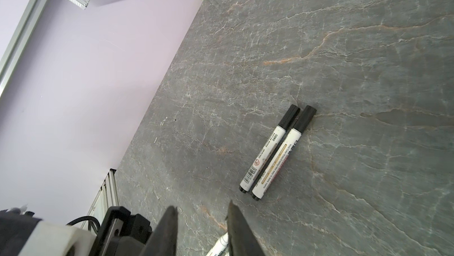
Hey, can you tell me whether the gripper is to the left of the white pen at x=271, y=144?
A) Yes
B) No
A)
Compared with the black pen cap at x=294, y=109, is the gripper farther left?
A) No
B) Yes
B)
